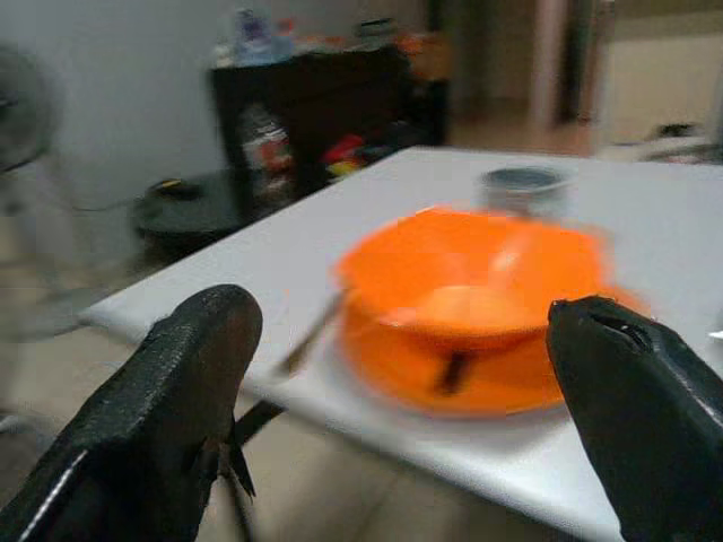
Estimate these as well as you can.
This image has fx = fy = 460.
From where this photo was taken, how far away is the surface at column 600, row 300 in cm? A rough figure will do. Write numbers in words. Nine centimetres.
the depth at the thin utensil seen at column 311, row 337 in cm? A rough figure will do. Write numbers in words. Forty centimetres.
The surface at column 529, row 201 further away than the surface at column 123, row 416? Yes.
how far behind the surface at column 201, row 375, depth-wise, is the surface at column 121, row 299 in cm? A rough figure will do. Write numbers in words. Forty-four centimetres.
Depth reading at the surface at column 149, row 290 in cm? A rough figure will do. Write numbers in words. Fifty-two centimetres.
